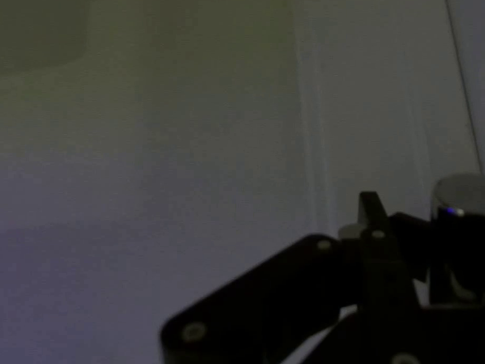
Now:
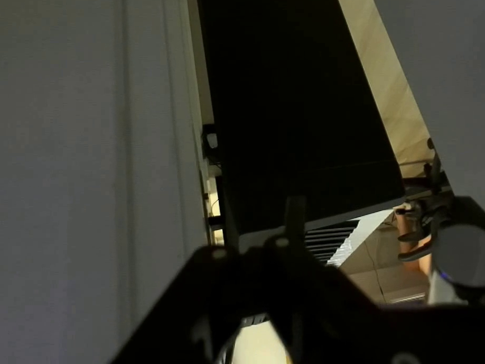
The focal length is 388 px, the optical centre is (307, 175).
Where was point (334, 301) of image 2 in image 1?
on the gripper
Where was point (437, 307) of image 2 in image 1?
on the gripper
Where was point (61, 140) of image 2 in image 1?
[401, 75]
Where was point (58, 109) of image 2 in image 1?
[392, 40]
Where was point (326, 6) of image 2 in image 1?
out of view
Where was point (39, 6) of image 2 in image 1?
out of view
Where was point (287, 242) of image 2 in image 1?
on the gripper
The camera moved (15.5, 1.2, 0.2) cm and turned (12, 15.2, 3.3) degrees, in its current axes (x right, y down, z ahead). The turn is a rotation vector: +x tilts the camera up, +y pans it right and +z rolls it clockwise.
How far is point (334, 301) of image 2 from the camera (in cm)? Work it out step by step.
In image 1: it moves with the camera, so can't triangulate
Depth by eye ~ 8.8 cm
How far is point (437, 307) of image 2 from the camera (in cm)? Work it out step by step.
In image 1: it moves with the camera, so can't triangulate
Depth by eye ~ 9.7 cm
